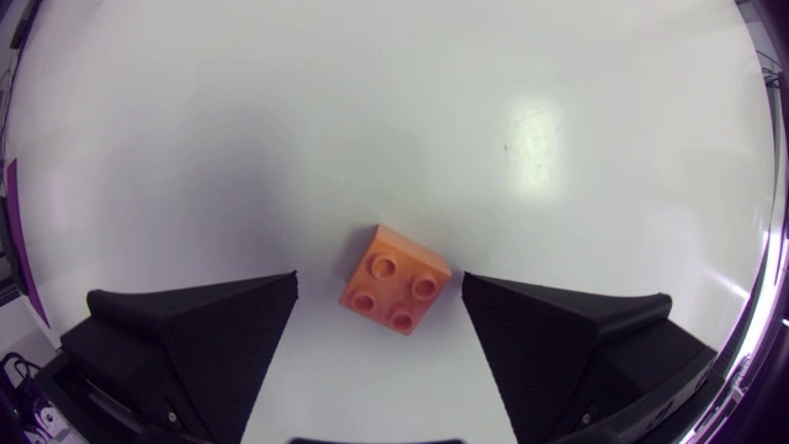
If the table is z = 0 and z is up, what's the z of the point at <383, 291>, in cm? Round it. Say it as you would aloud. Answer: two centimetres
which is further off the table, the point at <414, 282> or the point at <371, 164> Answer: the point at <414, 282>
